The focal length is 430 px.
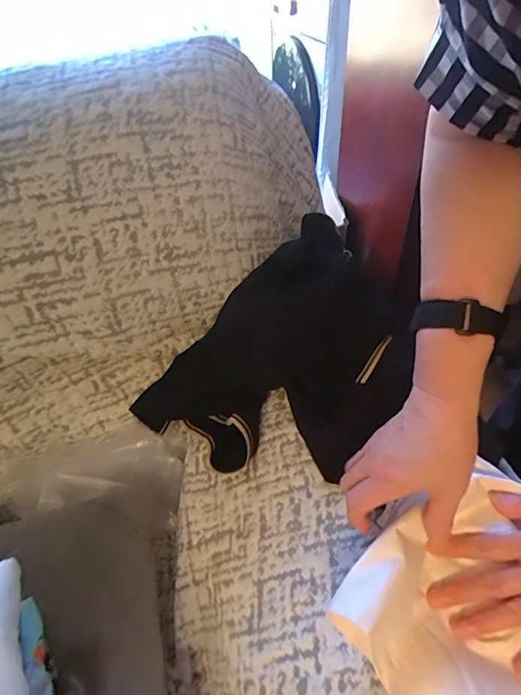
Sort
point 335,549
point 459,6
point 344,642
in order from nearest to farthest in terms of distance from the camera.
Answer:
point 459,6, point 344,642, point 335,549

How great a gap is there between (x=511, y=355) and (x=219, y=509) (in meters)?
0.34

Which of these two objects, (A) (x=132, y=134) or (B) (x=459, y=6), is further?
(A) (x=132, y=134)

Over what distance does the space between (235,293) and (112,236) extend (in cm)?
15.9

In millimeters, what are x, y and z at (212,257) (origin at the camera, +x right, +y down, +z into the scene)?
(-59, -111, 538)

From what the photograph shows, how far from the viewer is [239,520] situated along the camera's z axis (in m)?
0.47

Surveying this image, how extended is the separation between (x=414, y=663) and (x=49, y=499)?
413 mm

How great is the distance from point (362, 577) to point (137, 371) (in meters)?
0.36

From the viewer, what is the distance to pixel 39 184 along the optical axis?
0.46 metres

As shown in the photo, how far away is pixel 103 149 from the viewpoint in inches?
18.86

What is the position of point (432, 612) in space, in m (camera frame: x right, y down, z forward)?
(0.145, 0.223, 0.366)

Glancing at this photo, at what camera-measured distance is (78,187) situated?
0.47m

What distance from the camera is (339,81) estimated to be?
130.6cm

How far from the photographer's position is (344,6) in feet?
3.93

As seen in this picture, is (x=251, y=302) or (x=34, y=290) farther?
(x=251, y=302)

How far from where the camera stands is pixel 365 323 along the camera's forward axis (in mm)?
543

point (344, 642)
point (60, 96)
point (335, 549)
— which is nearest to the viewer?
point (344, 642)

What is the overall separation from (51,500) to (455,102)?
561 mm

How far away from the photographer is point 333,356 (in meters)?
0.52

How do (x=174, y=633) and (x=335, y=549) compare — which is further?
(x=174, y=633)

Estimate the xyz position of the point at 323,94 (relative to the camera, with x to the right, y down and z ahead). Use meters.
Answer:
(0.200, -0.805, 1.385)

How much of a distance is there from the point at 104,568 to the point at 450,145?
0.51 m

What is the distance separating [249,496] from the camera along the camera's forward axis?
1.578 ft
